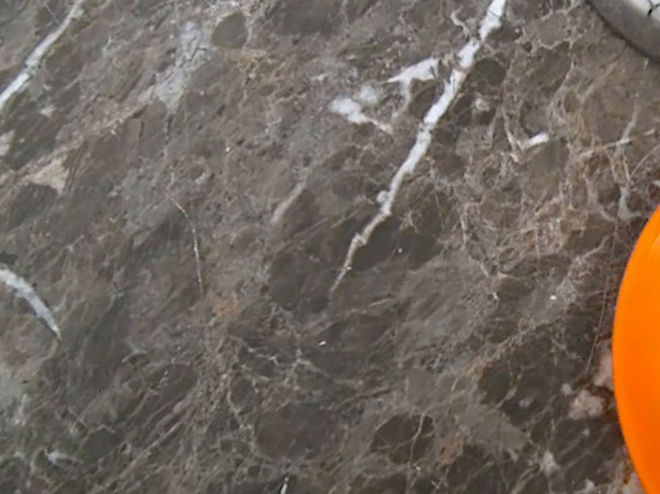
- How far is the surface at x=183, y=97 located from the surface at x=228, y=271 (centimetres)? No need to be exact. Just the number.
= 8
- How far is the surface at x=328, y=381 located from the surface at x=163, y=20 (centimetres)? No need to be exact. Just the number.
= 17
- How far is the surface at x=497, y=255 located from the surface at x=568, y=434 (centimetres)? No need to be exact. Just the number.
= 6
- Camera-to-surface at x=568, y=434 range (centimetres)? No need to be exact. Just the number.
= 17
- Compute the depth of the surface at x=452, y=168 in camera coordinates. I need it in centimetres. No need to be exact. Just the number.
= 22
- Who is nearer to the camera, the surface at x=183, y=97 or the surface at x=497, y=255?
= surface at x=497, y=255
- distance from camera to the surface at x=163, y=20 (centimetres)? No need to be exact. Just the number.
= 30
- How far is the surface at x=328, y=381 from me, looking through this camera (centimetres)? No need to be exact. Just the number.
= 21
